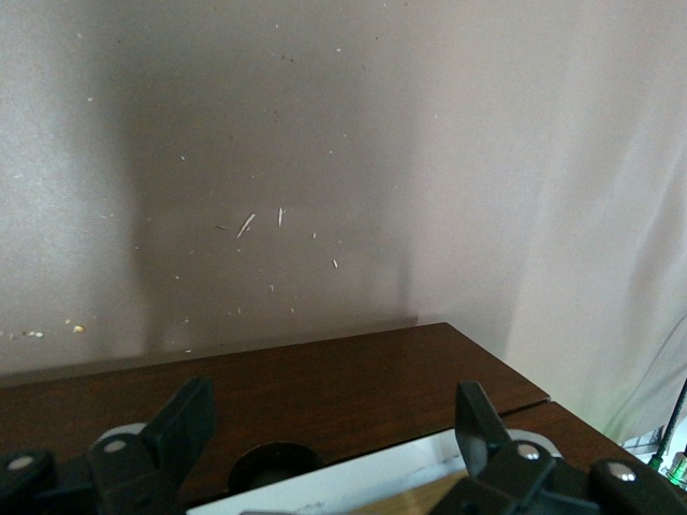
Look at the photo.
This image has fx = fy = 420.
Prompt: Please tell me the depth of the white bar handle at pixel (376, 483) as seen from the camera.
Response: ~150 millimeters

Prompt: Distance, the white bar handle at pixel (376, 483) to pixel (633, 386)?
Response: ~507 millimeters

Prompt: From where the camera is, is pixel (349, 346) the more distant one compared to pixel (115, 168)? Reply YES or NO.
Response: YES

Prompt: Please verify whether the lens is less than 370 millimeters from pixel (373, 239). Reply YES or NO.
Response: YES

